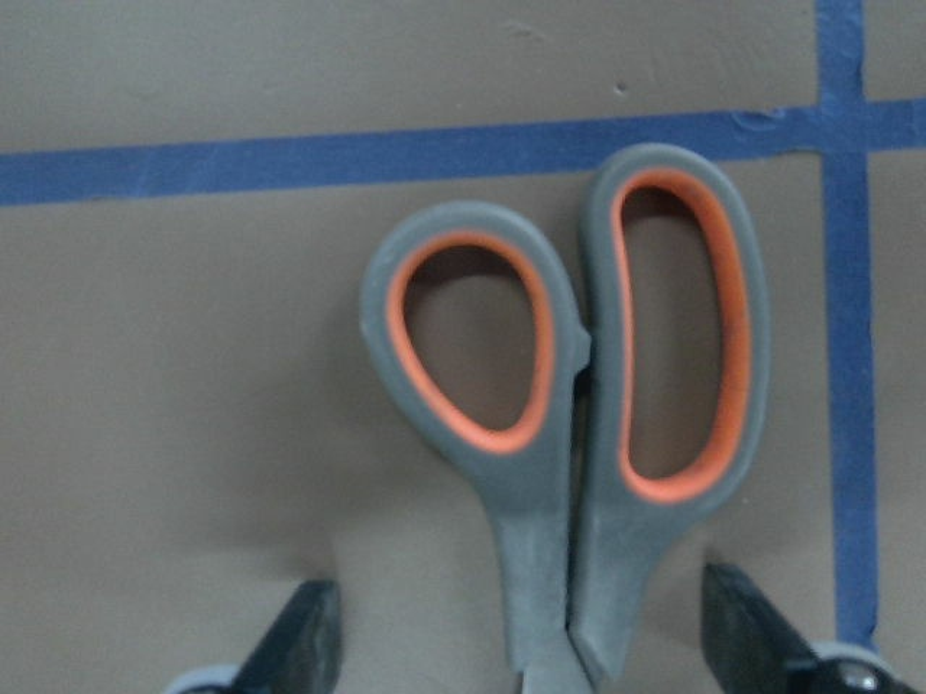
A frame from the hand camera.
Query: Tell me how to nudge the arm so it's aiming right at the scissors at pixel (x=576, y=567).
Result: Right by 0.010 m, up by 0.017 m
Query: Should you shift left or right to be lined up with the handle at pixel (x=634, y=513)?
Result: Right
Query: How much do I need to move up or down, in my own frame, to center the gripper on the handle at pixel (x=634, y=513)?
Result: Up by 0.028 m
